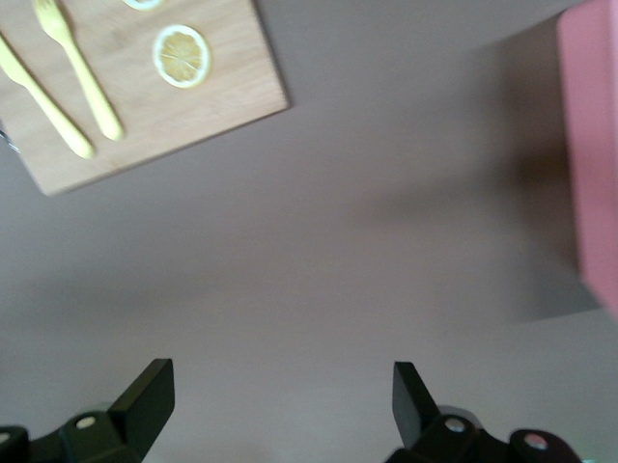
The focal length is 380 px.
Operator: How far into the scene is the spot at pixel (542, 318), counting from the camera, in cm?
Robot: 46.8 cm
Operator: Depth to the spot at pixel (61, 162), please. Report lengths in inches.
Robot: 17.6 in
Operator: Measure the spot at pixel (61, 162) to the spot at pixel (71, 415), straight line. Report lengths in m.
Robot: 0.467 m
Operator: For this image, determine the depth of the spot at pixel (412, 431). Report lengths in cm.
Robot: 11.9 cm
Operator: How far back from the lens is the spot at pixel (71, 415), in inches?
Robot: 25.5 in
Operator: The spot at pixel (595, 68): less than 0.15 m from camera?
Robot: no
